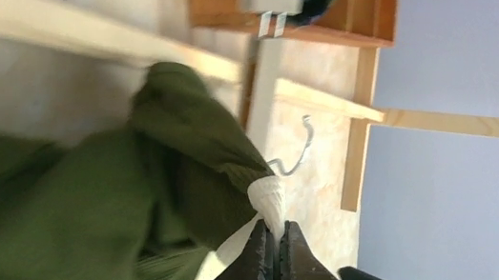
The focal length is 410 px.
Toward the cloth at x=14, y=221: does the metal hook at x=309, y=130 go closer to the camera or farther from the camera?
closer
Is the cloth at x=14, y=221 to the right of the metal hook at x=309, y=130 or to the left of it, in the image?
left
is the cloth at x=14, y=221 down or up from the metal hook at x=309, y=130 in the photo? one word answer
down
